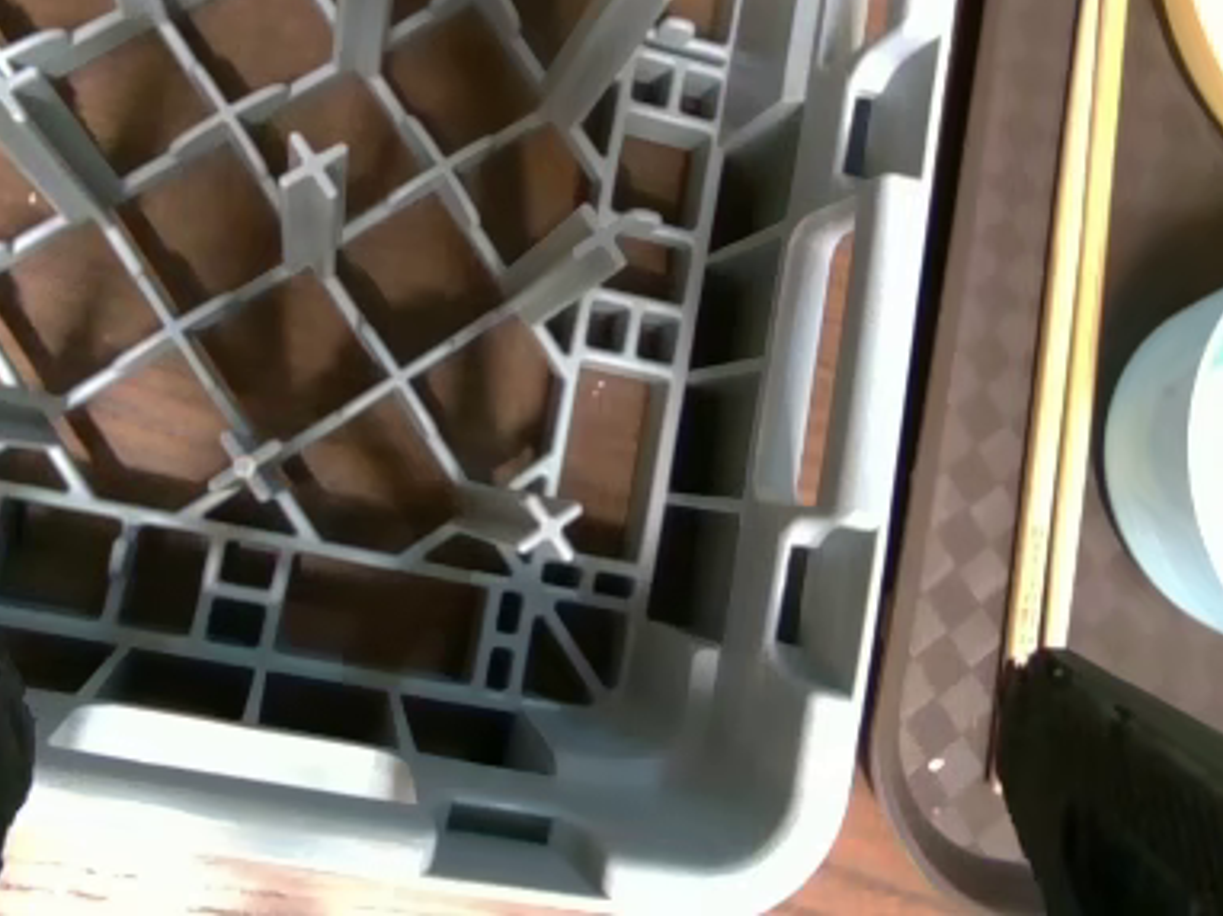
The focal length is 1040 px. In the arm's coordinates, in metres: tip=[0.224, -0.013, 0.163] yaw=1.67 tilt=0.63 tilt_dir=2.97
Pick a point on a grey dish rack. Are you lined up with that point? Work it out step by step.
Grey dish rack: at (629, 783)
Spot straight below the gripper: (367, 574)
Error right in the picture ~ 0.049 m
Error up in the picture ~ -0.037 m
Picture right, in the arm's axes = (cos(yaw), sin(yaw)) = (cos(1.67), sin(1.67)) = (-0.099, 0.995)
Picture up, in the arm's axes = (-sin(yaw), cos(yaw)) = (-0.995, -0.099)
Move = error right * picture right + error up * picture up = 0.049 * (-0.099, 0.995) + (-0.037) * (-0.995, -0.099) = (0.032, 0.052) m
Goal = tip + move = (0.224, -0.013) + (0.032, 0.052) = (0.256, 0.039) m
Length of the move = sqrt(0.032**2 + 0.052**2) = 0.061 m
Lined up (within 0.02 m)? 0.061 >= 0.02, so no
